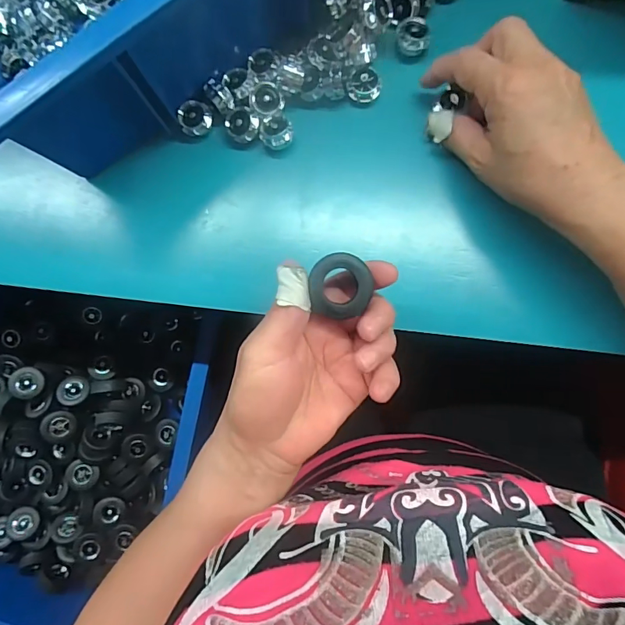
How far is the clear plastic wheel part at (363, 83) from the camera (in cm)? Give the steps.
Opposite edges: (364, 66), (363, 104)
Physical span ~ 2.9 cm
Apparent span = sqrt((364 - 363)**2 + (104 - 66)**2) = 38 px
Focal length ~ 440 px
Depth = focal length * physical span / apparent span = 440 * 2.9 / 38 = 33.6 cm
